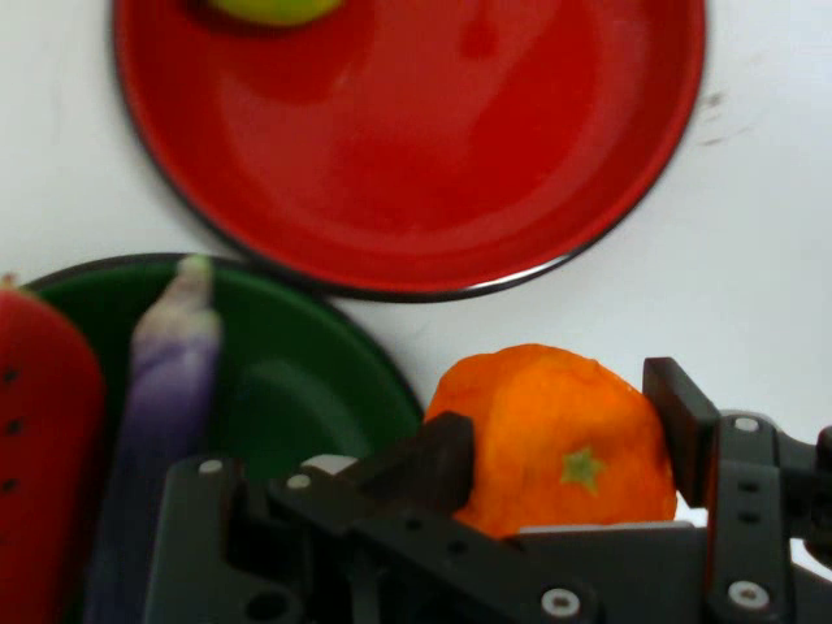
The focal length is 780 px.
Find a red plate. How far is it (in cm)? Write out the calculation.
Pixel: (391, 148)
Endpoints: (148, 149), (672, 149)
Apparent span = 672 - 148 = 524 px
Physical span ≈ 19.7 cm
Depth = focal length * physical span / apparent span = 780 * 19.7 / 524 = 29.3 cm
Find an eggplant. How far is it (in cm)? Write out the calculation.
Pixel: (177, 337)
Endpoints: (119, 435), (196, 450)
Apparent span = sqrt((196 - 119)^2 + (450 - 435)^2) = 78 px
Physical span ≈ 2.5 cm
Depth = focal length * physical span / apparent span = 780 * 2.5 / 78 = 25.0 cm
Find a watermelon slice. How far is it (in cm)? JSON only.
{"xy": [50, 373], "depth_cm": 22.2}
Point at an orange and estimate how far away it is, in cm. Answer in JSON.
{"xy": [570, 447], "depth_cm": 16.7}
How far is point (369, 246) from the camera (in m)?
0.306
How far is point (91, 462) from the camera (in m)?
0.252
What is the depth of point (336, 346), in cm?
29.4
